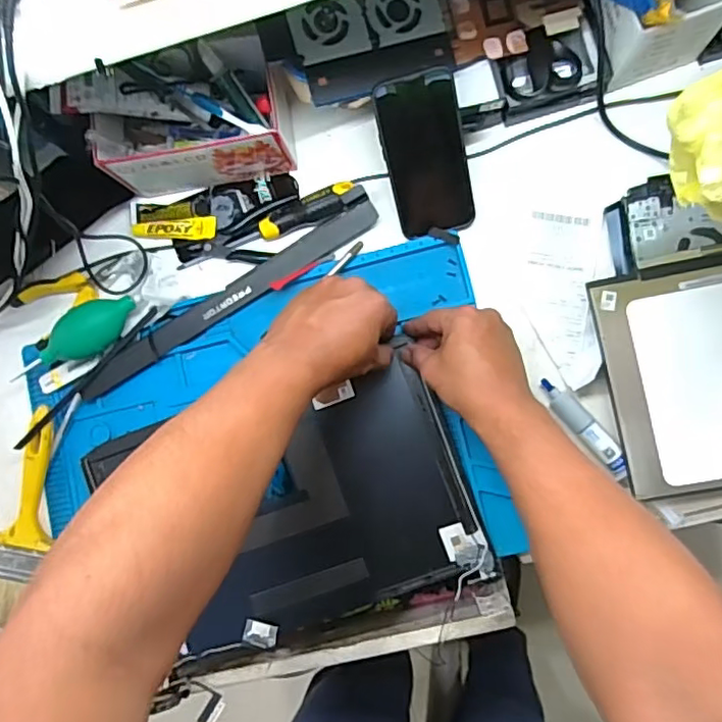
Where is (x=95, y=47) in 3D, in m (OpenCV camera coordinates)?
(-0.165, -0.194, 0.369)

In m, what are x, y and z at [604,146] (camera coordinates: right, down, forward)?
(0.243, -0.215, 0.596)

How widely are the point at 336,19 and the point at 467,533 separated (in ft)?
1.614

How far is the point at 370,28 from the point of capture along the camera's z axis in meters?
0.544

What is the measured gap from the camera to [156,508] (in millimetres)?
321

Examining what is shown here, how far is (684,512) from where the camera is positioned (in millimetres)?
549

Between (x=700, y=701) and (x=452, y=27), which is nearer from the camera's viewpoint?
(x=700, y=701)

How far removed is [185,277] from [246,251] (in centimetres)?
7.4

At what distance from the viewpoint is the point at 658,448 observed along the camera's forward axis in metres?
0.541

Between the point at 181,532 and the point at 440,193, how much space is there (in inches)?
16.00

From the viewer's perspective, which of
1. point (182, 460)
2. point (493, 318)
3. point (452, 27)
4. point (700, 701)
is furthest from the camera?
point (452, 27)

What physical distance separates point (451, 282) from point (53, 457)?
448 mm

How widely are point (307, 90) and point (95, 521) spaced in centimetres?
41.8

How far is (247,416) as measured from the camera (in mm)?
398

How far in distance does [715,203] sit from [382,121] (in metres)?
0.298

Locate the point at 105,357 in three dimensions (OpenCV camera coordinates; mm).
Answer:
(-266, -4, 621)

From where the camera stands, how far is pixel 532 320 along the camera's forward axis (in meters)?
0.590

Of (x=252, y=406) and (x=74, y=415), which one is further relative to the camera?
(x=74, y=415)

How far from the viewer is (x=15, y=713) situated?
0.765 feet

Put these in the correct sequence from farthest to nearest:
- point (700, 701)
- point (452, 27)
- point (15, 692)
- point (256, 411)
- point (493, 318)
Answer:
1. point (452, 27)
2. point (493, 318)
3. point (256, 411)
4. point (700, 701)
5. point (15, 692)

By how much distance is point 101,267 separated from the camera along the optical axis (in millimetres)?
629

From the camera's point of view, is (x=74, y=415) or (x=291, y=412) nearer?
(x=291, y=412)

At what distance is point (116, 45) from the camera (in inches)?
14.67
